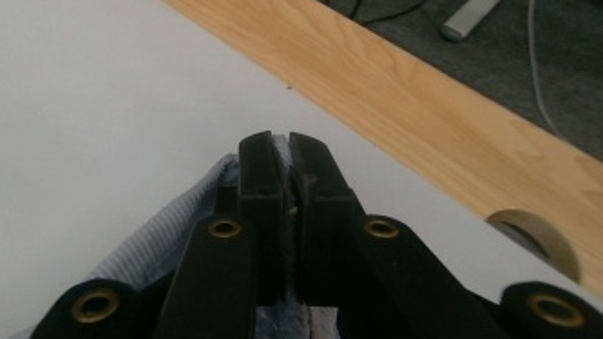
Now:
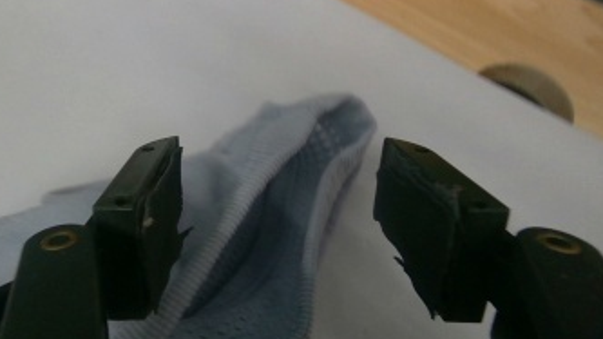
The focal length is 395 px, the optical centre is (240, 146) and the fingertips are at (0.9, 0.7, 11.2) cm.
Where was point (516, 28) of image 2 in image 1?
[521, 173]
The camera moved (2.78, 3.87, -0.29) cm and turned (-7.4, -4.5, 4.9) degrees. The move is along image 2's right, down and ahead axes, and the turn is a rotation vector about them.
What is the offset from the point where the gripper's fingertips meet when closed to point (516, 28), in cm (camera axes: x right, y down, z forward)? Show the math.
In image 1: (521, 173)
Lens distortion: small
Without the rotation = (521, 173) rotated by (7.4, 4.5, -4.9) degrees = (571, 95)
Shift in y = 95 − 28 = 67 px
Pixels from centre = 95 − 146 = -51 px
Depth = (focal length × move down − pixels from centre × move ahead) ÷ shift = (395 × 3.87 − (-51) × (-0.29)) ÷ 67 = (1528.65 − 14.79) ÷ 67 = 1513.86 ÷ 67 = 22.6 cm
Right of the camera ≈ 16.0 cm
Down from the camera ≈ -6.9 cm
From the fingertips = (right, down, depth) − fingertips = (16.0, -6.9, 22.6) − (0.9, 0.7, 11.2) = (15.1, -7.6, 11.4) cm
Between the fingers? no
